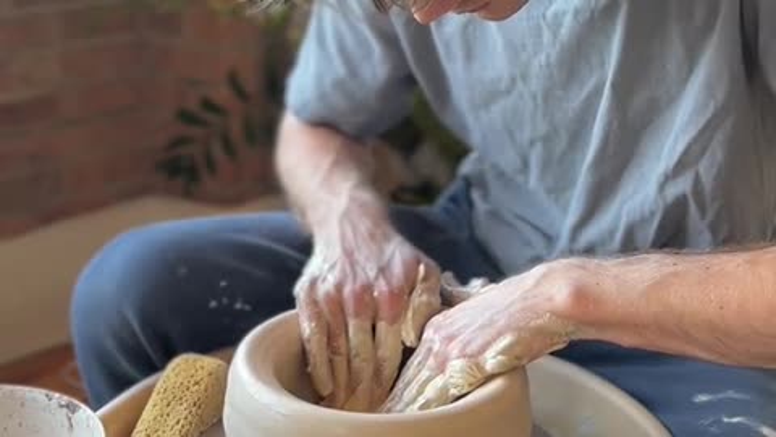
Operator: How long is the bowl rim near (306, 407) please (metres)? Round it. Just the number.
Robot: 0.23
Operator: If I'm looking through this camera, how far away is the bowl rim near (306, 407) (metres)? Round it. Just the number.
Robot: 1.57
